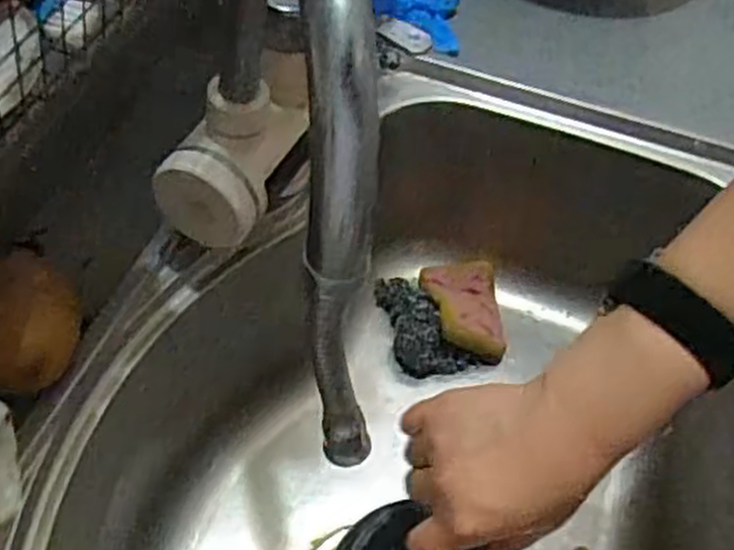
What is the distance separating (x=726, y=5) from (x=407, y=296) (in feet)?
1.264

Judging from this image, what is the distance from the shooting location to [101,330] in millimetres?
451

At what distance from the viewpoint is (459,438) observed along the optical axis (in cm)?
39.6

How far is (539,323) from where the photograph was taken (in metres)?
0.729

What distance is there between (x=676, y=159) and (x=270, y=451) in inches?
15.10

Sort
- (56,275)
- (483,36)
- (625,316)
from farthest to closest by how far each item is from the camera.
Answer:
(483,36), (56,275), (625,316)

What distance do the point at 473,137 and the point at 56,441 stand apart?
393 mm

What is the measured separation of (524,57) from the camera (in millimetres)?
668

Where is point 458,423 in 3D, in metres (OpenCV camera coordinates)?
(0.046, 0.076, 0.401)

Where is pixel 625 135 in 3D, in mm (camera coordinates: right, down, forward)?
(194, -105, 618)

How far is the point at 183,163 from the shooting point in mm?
432

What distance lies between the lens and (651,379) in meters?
0.363

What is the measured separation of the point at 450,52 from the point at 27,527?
1.560 ft

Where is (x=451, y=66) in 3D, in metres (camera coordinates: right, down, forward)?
(0.065, -0.163, 0.638)

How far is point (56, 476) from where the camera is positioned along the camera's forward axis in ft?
1.354

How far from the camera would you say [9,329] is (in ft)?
1.349

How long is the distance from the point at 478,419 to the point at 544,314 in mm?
353

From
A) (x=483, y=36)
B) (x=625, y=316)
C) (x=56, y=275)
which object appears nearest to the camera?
(x=625, y=316)

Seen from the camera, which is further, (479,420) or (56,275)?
(56,275)

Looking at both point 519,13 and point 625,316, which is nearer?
point 625,316

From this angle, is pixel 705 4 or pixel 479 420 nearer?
pixel 479 420

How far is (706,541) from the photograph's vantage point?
569 millimetres

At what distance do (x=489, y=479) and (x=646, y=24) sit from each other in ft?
1.604
